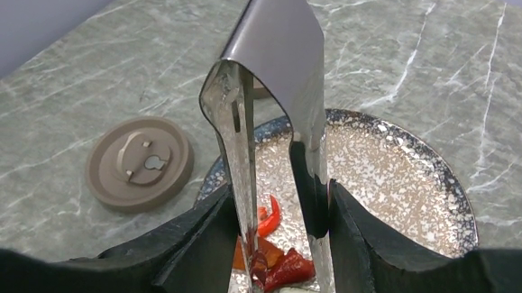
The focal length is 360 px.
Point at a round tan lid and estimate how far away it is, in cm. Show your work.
Location: (139, 166)
Opposite edges: (93, 195), (185, 134)
Apparent size = √((185 − 93)² + (195 − 134)²) = 110 px
Actual size ≈ 11.4 cm
Depth = focal length × actual size ÷ apparent size = 360 × 11.4 ÷ 110 = 37.3 cm
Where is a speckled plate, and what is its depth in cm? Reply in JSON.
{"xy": [391, 171], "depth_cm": 37.9}
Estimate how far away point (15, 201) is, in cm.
39.0
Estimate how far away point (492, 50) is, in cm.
48.1
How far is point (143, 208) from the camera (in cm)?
37.2
